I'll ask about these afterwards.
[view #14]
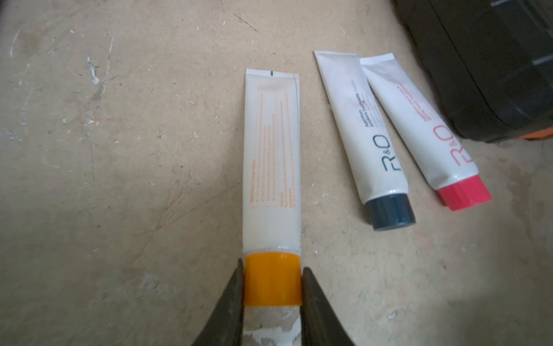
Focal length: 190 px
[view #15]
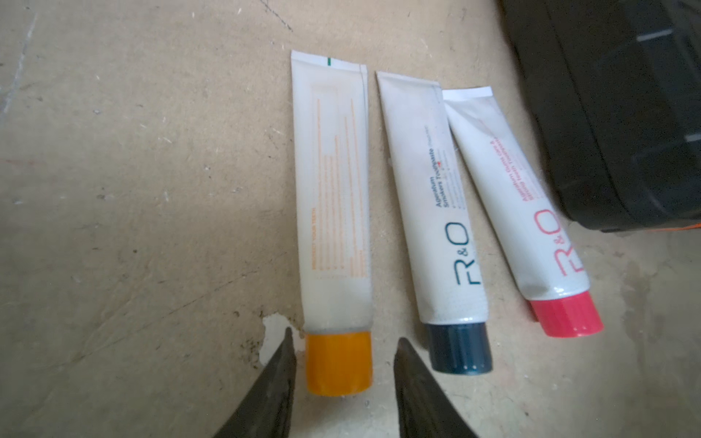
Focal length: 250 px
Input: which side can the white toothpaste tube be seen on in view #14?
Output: right
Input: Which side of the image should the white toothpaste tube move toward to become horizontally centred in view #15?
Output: left
